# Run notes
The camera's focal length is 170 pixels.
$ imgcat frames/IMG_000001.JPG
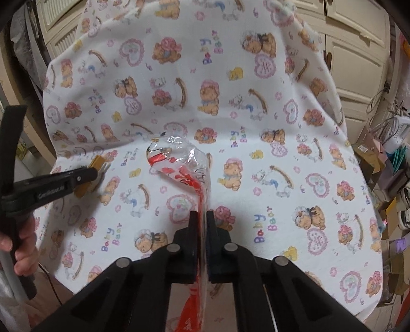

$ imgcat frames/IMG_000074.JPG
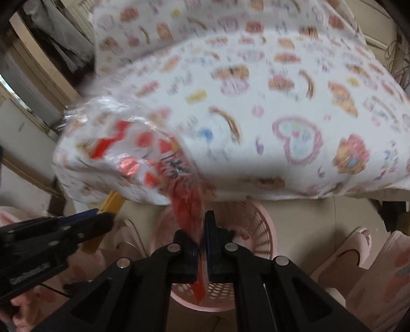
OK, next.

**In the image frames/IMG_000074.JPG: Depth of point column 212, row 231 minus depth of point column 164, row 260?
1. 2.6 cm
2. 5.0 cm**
1. 2.6 cm

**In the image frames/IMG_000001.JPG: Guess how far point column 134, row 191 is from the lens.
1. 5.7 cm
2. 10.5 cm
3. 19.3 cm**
3. 19.3 cm

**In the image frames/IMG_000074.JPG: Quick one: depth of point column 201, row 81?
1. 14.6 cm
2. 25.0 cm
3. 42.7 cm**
1. 14.6 cm

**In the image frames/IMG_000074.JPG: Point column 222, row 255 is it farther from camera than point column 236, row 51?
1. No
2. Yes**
1. No

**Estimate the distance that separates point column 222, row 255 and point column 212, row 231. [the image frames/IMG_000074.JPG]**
1.9 cm.

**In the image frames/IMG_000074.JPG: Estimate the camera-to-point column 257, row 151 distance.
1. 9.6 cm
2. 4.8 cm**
1. 9.6 cm

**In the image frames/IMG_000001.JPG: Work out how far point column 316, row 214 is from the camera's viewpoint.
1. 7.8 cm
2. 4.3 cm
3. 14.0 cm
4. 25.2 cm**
3. 14.0 cm

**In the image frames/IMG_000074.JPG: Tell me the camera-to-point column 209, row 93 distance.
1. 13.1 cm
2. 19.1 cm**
1. 13.1 cm

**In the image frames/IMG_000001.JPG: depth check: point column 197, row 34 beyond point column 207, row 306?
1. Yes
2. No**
1. Yes

